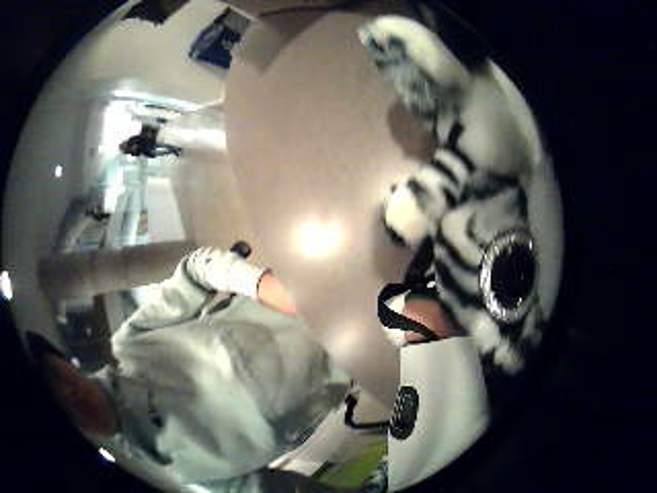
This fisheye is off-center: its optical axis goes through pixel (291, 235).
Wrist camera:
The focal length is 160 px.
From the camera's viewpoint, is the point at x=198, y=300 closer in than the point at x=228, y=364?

no

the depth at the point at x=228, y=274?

0.30 metres

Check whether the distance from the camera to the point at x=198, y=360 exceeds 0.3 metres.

no

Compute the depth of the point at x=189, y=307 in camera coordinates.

0.30 metres

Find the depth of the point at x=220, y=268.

0.31 metres

